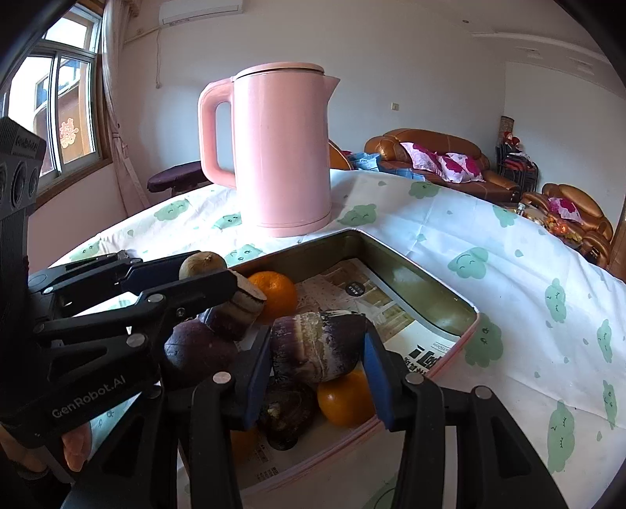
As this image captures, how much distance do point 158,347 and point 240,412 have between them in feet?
0.123

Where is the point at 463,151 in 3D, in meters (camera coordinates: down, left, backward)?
(-1.553, -1.932, -2.441)

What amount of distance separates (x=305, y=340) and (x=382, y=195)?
30.3cm

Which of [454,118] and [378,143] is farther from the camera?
[454,118]

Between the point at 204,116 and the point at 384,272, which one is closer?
the point at 384,272

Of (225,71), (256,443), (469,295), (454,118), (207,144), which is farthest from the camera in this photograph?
(454,118)

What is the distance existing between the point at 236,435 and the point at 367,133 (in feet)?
9.295

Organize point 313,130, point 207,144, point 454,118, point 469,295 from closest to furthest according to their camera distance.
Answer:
1. point 469,295
2. point 313,130
3. point 207,144
4. point 454,118

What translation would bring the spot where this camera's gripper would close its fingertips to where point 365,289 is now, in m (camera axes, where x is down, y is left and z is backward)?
(-0.018, -0.046, -0.097)

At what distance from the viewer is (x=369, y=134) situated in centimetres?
234.7

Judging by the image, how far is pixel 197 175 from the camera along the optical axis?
1.606m

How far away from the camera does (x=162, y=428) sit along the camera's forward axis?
5.0 cm

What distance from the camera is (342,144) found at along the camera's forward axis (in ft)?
7.672

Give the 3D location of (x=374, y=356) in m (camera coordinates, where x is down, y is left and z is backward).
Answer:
(0.036, -0.024, -0.093)

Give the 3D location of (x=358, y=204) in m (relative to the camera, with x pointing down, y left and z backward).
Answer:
(-0.103, -0.067, -0.365)

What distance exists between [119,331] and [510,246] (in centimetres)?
38.9

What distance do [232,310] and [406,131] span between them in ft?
9.315

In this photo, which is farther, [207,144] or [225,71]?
[225,71]

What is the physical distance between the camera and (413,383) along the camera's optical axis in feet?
0.233

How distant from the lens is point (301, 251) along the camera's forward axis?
8.35 inches

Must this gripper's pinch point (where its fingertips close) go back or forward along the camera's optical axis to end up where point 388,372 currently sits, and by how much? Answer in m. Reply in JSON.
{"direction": "back", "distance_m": 0.050}

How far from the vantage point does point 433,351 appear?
0.532 feet

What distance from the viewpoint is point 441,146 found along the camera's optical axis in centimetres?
233.8

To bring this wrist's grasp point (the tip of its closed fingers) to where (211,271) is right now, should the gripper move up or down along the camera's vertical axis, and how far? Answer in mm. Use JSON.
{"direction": "up", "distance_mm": 36}

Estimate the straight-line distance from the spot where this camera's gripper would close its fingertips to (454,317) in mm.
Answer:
111

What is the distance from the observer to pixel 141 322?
7.3 centimetres

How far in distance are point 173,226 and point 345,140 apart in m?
2.453
